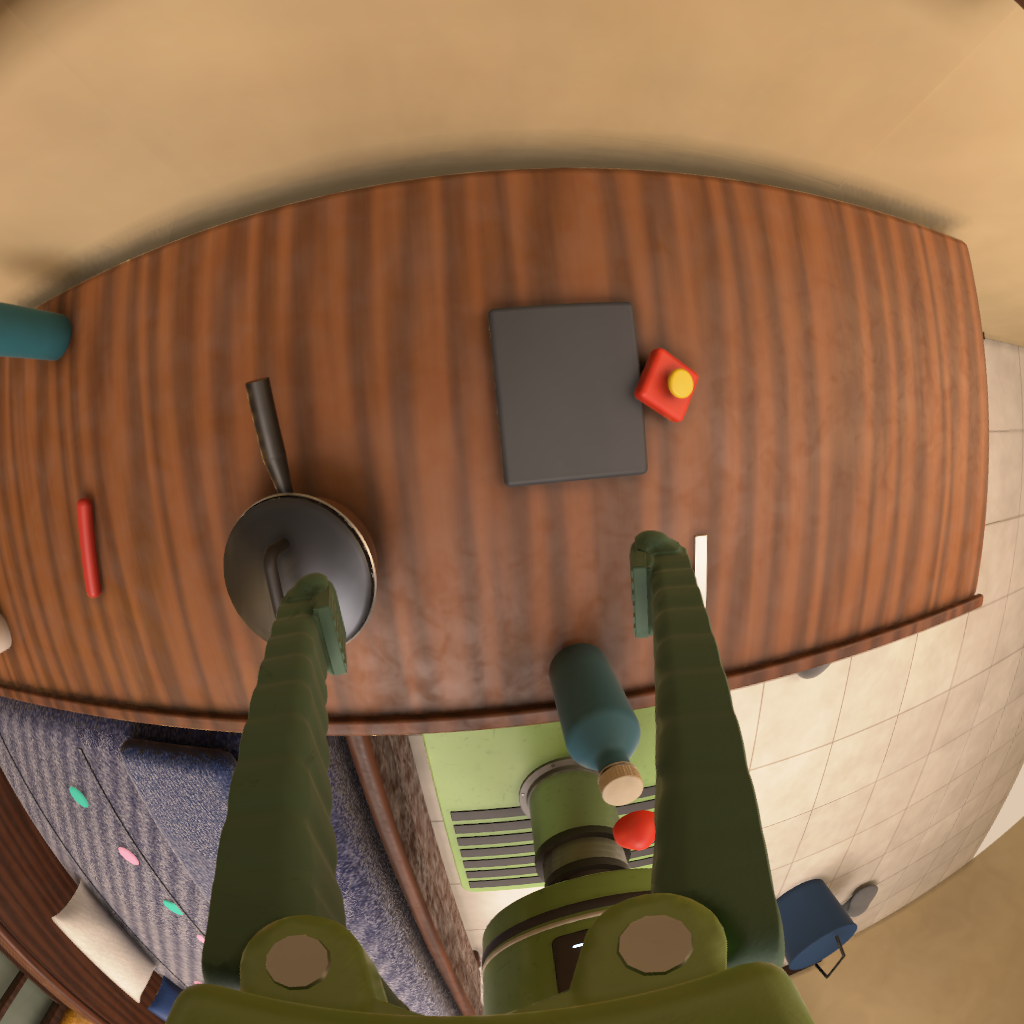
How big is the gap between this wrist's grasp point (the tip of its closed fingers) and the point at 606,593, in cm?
28.6

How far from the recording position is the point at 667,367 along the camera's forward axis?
16.69 inches

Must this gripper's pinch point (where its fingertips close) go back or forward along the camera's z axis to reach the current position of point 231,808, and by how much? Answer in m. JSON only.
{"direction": "back", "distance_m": 0.157}

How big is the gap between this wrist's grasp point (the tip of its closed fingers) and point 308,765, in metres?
0.140

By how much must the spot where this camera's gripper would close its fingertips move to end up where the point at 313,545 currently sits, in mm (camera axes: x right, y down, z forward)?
(-159, -10, 164)

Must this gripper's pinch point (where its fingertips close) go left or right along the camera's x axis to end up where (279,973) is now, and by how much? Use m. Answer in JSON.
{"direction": "left", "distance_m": 0.016}

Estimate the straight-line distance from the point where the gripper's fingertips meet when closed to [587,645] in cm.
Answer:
29.2

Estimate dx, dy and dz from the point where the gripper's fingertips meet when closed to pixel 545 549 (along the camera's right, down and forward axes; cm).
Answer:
(4.7, -0.2, 24.8)

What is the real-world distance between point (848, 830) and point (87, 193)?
3153mm

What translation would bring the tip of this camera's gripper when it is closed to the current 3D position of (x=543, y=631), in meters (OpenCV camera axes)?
(0.046, 0.086, 0.263)

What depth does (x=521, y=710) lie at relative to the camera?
49.7 cm

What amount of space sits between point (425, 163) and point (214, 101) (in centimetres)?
24.7

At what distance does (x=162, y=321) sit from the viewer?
0.413 m

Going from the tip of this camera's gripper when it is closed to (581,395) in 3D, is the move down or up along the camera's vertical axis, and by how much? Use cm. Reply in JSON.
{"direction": "up", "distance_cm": 14.7}

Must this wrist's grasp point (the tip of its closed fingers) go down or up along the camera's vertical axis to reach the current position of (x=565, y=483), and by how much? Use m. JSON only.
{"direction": "up", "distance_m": 0.067}

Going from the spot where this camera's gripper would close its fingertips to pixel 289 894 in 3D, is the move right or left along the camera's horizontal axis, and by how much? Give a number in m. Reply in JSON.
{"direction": "left", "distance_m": 0.022}

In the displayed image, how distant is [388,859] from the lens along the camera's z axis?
97.2 cm

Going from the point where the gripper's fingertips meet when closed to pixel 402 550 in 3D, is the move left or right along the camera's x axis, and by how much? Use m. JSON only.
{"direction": "left", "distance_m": 0.096}

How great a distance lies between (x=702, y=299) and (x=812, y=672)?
1379mm

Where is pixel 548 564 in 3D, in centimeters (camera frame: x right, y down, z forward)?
(3.7, 5.3, 48.1)
